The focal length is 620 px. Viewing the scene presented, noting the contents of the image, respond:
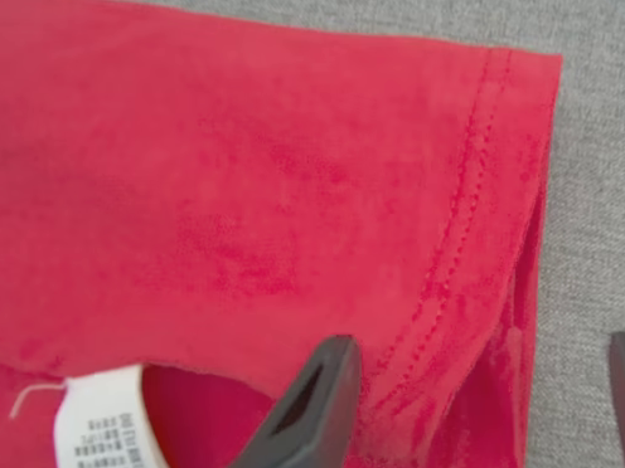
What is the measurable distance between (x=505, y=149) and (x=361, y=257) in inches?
1.48

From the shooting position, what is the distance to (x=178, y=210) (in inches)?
5.78

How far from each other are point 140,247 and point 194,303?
0.018 metres

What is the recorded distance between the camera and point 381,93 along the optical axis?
0.140 meters

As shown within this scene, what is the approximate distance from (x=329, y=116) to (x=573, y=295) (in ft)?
0.224

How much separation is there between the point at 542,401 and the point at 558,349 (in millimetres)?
13

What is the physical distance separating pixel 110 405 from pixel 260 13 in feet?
0.348

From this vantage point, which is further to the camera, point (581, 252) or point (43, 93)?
point (43, 93)

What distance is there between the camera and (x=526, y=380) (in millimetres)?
128

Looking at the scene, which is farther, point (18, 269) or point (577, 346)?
point (18, 269)

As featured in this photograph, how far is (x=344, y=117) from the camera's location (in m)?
0.141

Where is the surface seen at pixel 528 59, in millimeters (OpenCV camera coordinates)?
(47, -39, 135)

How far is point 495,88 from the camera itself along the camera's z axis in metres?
0.133

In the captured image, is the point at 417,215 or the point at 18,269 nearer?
the point at 417,215

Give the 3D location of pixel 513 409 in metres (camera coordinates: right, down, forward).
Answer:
(0.041, 0.037, 0.123)

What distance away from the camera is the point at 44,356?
14.6 cm

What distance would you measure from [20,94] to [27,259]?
0.123ft

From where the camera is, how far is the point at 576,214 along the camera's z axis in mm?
142

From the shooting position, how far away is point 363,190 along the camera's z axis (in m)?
0.137

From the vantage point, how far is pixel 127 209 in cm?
15.0

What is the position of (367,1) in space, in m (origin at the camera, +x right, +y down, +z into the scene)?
(0.015, -0.062, 0.174)
